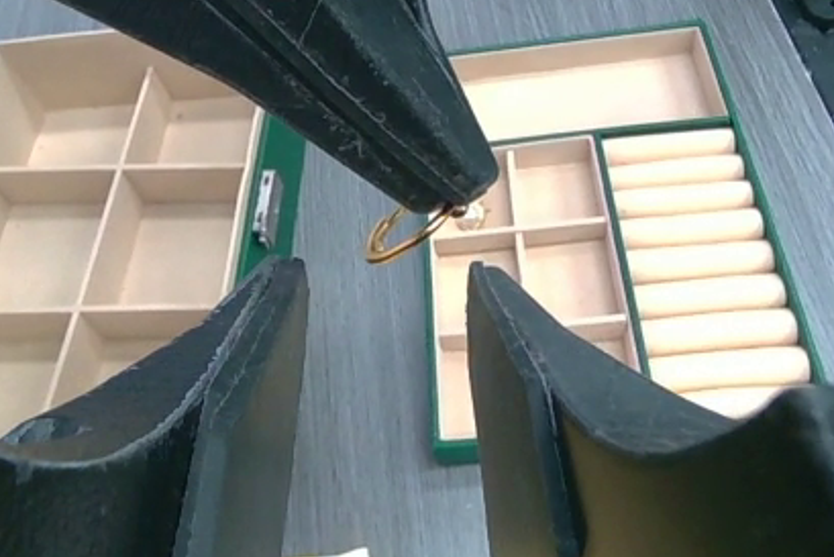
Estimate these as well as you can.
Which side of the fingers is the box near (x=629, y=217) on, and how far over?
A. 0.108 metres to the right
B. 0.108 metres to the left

A.

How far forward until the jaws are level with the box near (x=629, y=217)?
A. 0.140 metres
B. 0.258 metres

A.

